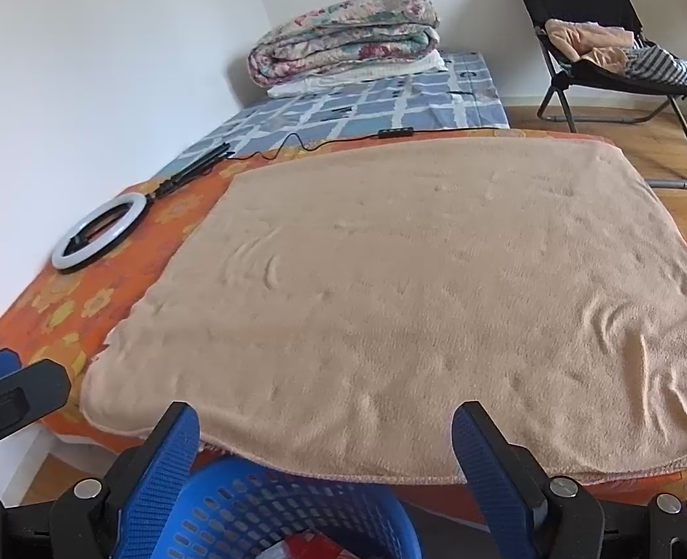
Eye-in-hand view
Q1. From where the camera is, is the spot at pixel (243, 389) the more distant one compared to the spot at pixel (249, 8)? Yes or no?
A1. No

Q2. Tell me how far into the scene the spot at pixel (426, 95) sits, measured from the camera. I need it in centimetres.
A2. 99.5

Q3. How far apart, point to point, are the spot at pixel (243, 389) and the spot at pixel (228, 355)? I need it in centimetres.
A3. 4.7

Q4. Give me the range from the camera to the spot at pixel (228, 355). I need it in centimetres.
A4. 35.9

